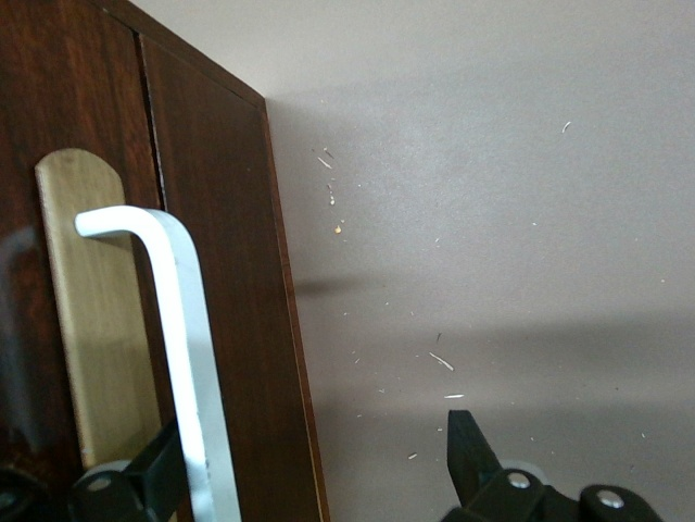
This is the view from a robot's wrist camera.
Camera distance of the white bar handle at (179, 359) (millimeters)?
119

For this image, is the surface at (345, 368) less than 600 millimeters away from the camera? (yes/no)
Yes.

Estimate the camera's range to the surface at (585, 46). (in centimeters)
22.7

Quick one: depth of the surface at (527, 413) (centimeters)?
24.2

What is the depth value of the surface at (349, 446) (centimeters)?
27.2

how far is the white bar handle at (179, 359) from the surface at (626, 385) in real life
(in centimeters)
23.0

